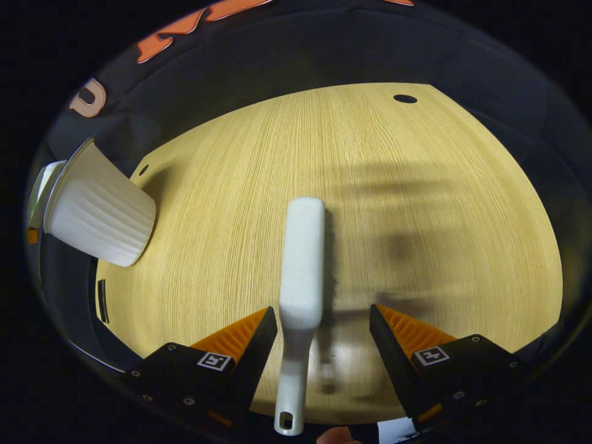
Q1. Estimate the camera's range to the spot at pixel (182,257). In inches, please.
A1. 9.4 inches

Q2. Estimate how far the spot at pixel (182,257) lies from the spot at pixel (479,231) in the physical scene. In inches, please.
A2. 14.3 inches

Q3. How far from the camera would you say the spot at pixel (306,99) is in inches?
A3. 13.9 inches

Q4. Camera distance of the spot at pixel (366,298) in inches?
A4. 6.0 inches

